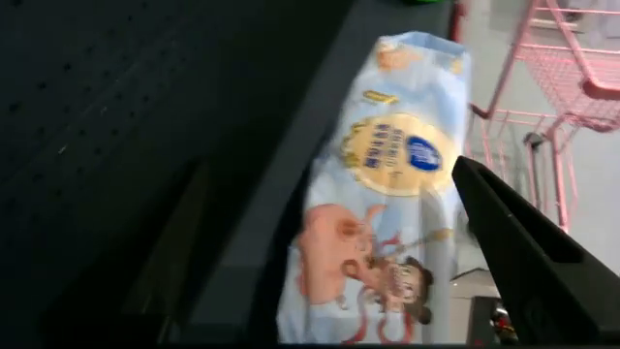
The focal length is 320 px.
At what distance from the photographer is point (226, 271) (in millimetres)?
244

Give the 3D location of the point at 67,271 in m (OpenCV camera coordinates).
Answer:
(-0.188, 0.071, 0.245)

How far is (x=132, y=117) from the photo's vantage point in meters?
0.32

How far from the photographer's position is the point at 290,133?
1.028ft

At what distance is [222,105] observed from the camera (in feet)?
1.12

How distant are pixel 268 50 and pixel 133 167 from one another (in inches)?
8.23

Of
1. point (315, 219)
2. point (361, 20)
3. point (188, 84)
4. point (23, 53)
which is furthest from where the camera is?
point (361, 20)

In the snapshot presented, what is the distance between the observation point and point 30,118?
238 millimetres

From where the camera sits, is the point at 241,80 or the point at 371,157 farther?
the point at 241,80

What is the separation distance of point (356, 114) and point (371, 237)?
0.08 meters

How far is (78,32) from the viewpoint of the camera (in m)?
0.26

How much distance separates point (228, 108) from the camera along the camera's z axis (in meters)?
0.34

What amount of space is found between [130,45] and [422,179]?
305 mm

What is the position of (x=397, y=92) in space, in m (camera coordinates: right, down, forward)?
(0.052, -0.052, 0.190)

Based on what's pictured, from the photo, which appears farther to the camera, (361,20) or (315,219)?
(361,20)

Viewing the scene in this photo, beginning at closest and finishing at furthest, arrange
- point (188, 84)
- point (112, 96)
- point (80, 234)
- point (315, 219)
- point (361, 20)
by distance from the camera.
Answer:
1. point (315, 219)
2. point (80, 234)
3. point (112, 96)
4. point (188, 84)
5. point (361, 20)

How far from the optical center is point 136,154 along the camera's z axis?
0.31 metres

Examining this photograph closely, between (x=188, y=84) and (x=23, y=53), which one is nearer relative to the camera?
(x=23, y=53)

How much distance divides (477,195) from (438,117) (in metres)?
0.07

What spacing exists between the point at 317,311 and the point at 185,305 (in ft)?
0.47

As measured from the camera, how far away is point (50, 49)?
0.24m

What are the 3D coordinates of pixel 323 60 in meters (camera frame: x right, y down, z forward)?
(0.015, -0.139, 0.370)

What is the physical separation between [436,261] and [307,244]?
0.06 meters
